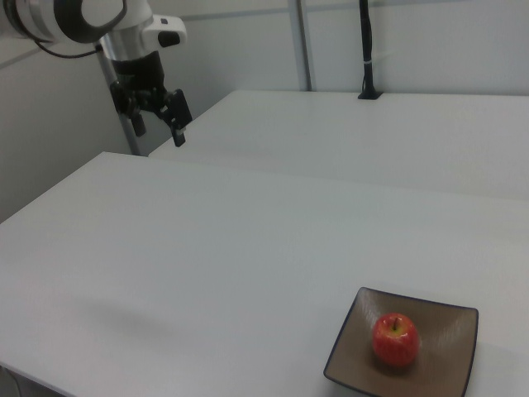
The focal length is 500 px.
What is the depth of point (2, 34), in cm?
68.4
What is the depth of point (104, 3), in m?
0.659
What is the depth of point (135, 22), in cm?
73.5
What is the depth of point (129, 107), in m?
0.865
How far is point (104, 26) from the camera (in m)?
0.667
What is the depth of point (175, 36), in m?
0.768
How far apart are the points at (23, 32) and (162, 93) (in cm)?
21.8
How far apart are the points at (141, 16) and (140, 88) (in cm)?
11.2
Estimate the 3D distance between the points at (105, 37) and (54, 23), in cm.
11.1
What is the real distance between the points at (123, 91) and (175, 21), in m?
0.160
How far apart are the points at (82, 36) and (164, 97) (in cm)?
18.5
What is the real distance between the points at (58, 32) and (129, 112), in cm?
24.4
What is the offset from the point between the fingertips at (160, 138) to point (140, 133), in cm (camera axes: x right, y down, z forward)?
-4.1, -1.1, 1.3
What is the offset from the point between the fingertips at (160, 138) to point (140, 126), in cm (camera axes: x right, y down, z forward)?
-3.8, -2.4, 1.1
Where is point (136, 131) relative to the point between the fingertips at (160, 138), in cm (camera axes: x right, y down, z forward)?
-4.5, -1.3, 0.6
